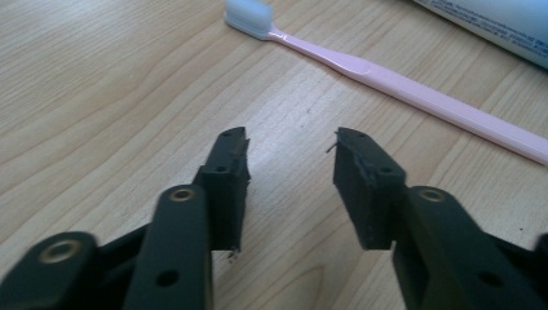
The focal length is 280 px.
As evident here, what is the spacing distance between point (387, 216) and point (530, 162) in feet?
0.39

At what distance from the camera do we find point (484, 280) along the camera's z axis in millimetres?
51

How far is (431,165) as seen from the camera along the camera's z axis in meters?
0.14

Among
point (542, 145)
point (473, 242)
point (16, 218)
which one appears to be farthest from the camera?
point (542, 145)

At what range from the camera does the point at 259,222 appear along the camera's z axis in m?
0.12

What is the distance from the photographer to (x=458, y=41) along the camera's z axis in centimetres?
16.8

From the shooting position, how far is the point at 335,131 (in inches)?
5.53

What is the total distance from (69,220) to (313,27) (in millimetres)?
157

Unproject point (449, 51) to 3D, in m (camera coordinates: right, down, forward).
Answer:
(0.104, -0.062, 0.165)

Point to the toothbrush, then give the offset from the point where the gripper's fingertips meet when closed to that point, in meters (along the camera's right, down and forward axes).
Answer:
(401,88), offset (0.057, -0.037, 0.035)

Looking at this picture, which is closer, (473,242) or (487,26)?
(473,242)

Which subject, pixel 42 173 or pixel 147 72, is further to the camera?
pixel 147 72

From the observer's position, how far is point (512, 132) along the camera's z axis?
0.14 meters

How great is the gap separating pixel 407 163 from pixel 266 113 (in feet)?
0.24

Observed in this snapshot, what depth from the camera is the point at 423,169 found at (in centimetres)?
13.6

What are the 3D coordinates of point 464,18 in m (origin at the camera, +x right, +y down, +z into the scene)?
(0.110, -0.079, 0.161)

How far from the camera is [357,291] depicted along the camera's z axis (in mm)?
114
